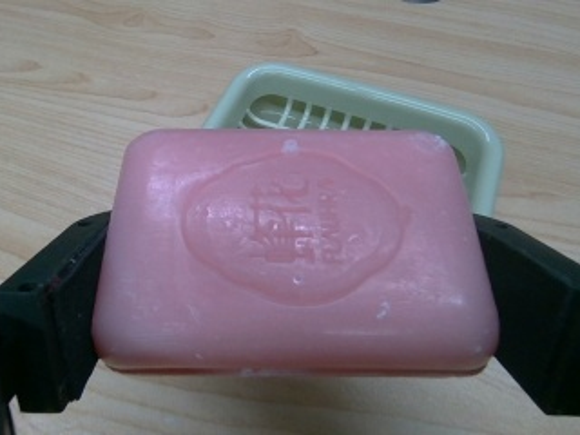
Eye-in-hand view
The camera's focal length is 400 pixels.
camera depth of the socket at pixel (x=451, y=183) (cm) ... No socket visible
pink soap bar in frame ... Yep
the spot at pixel (x=96, y=91) distance from lens (cm) ... 22.3
